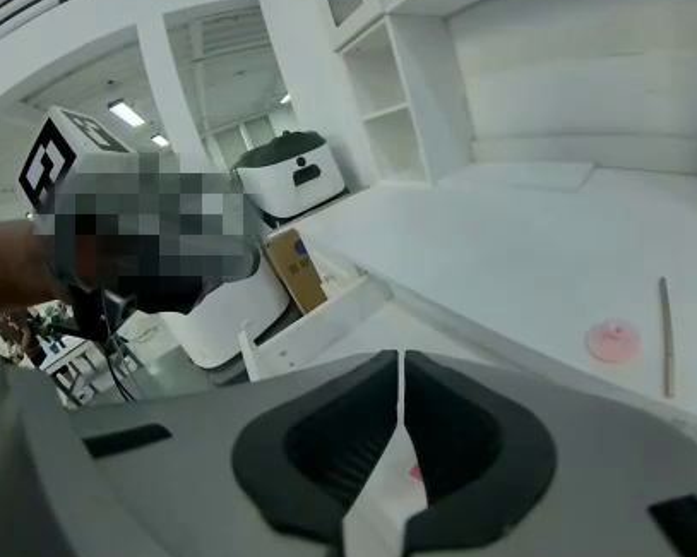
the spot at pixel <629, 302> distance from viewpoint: 7 inches
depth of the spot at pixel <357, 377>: 4 inches
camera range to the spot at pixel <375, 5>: 17 inches
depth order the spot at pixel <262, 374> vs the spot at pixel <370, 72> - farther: the spot at pixel <370, 72>
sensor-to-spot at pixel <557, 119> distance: 18 inches
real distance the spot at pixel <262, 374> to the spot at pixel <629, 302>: 19 inches
